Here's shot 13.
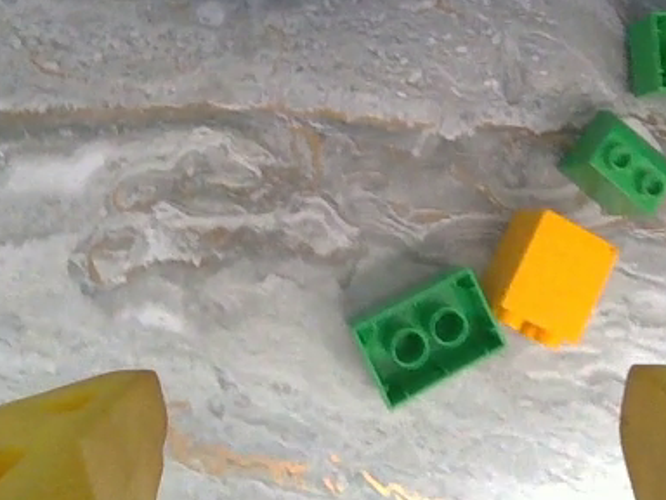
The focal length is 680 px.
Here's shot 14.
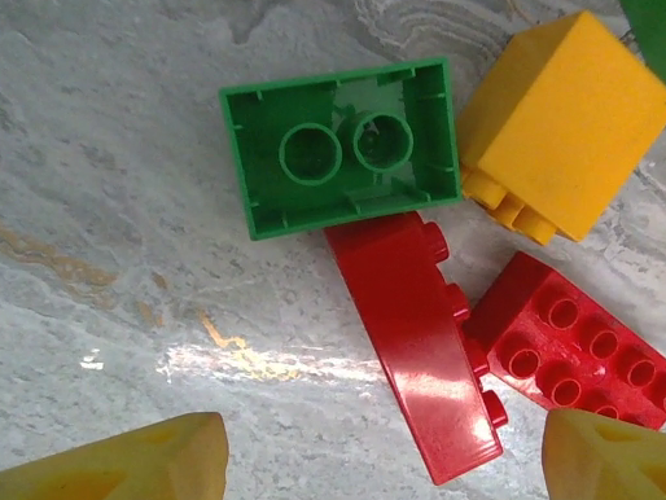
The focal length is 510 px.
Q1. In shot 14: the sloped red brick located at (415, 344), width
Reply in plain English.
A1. Approximately 0.8 inches.

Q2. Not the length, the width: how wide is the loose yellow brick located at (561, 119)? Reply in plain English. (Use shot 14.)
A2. Approximately 1.7 inches.

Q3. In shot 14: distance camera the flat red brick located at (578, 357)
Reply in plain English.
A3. Its depth is about 5.4 inches.

